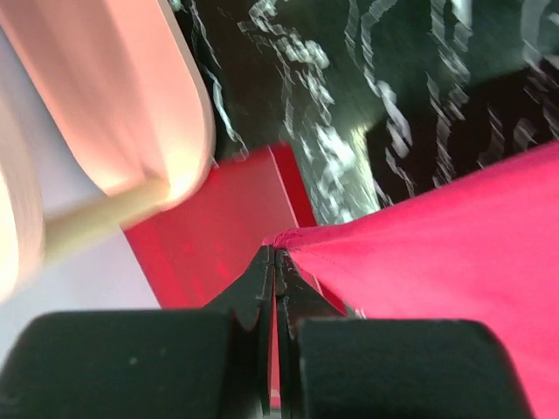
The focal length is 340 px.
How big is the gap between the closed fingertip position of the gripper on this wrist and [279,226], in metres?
0.174

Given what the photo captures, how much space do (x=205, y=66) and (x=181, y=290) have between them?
0.850 ft

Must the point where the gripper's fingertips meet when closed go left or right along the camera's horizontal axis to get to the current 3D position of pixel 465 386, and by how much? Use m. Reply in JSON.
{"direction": "right", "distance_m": 0.018}

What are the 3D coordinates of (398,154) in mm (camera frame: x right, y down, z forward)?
(94, -47, 272)

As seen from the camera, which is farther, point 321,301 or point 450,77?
point 450,77

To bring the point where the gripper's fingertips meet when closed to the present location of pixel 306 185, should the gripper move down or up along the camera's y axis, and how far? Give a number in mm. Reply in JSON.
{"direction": "up", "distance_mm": 44}

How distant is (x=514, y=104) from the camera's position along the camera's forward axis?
23.3 centimetres

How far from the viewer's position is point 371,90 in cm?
26.2

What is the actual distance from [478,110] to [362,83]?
0.085 meters

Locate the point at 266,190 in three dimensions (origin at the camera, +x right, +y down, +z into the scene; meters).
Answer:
(-0.013, -0.020, 0.314)

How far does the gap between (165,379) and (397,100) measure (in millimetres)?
268

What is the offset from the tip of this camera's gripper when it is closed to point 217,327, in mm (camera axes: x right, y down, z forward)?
(-4, -8, -116)

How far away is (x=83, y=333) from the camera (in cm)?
3.2

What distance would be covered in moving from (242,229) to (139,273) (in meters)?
0.177

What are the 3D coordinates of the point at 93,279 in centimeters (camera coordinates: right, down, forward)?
(-20.9, 7.5, 37.6)

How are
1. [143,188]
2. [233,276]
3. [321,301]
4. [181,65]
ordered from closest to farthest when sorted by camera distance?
[321,301] < [181,65] < [143,188] < [233,276]

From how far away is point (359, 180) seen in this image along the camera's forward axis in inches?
11.47

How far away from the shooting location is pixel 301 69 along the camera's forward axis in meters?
0.276

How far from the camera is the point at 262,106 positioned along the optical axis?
0.299m

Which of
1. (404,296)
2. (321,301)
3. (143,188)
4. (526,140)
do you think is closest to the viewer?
(321,301)

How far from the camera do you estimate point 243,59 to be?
290 millimetres

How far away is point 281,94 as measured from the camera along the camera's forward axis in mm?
289

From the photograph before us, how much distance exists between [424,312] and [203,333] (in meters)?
0.218

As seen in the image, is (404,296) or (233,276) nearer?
(404,296)

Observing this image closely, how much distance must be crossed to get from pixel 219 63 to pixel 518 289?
0.911 feet

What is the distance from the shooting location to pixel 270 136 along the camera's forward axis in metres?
0.306

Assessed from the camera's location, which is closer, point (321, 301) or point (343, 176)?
point (321, 301)
